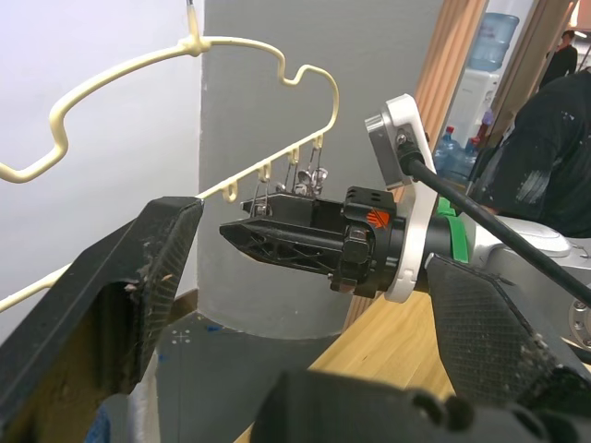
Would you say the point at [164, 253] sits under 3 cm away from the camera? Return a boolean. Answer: False
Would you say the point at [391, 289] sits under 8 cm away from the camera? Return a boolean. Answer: False
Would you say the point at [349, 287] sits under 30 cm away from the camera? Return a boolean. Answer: True
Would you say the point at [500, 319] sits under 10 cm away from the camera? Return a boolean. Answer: True
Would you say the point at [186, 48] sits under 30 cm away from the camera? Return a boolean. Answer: True
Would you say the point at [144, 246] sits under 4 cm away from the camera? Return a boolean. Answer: False
